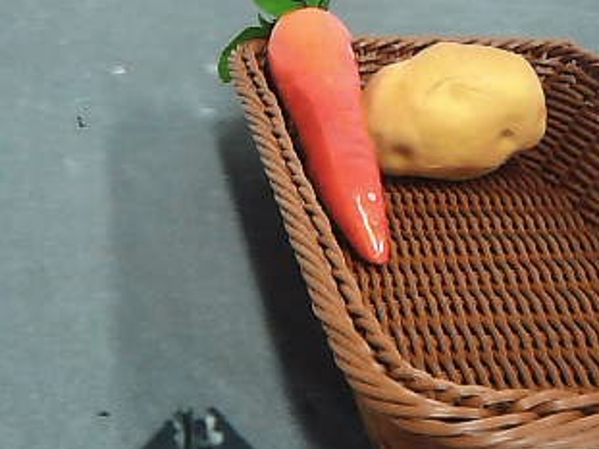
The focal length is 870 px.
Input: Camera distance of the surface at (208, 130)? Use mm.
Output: ~504 millimetres
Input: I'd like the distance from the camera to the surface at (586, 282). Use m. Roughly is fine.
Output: ~0.38 metres
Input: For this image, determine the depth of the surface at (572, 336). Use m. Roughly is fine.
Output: ~0.35 metres
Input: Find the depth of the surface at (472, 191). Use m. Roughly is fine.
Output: ~0.45 metres
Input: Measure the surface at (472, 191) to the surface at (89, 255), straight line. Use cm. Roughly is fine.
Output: ~19 centimetres
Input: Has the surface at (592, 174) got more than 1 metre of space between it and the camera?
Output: no
